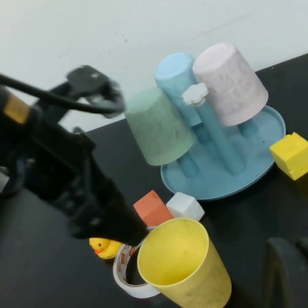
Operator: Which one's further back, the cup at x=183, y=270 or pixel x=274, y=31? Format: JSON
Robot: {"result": "pixel x=274, y=31"}
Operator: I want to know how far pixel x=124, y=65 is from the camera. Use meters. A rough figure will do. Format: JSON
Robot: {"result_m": 0.70}
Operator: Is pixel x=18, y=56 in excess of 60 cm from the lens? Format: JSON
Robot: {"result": true}
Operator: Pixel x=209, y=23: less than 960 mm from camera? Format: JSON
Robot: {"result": true}
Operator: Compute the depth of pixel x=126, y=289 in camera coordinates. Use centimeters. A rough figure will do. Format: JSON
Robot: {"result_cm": 42}
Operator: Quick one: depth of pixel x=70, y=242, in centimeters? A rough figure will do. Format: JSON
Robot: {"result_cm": 57}
